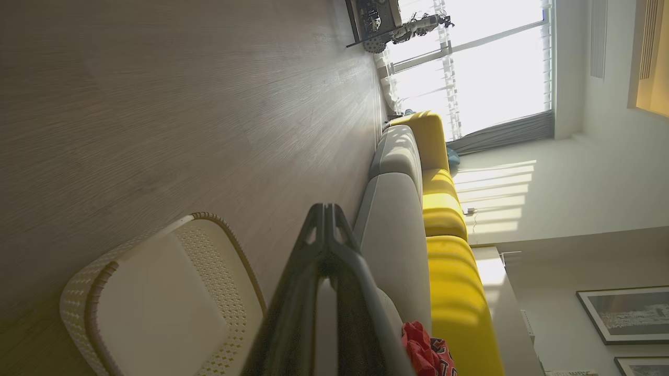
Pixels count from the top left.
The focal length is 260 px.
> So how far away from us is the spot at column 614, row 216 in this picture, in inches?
83.6 inches.
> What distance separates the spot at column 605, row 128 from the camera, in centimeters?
304.7 centimeters.
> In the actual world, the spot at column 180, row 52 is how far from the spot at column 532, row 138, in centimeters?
456.3 centimeters.
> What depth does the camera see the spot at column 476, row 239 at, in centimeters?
230.1 centimeters.
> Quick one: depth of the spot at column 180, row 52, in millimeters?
601 millimeters.
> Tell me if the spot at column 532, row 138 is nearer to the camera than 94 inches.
No.
